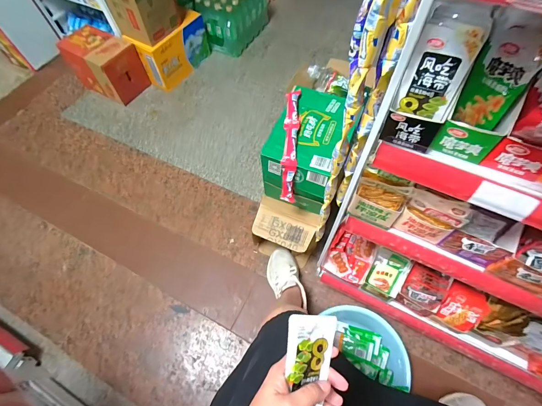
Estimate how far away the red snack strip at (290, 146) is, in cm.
76.7
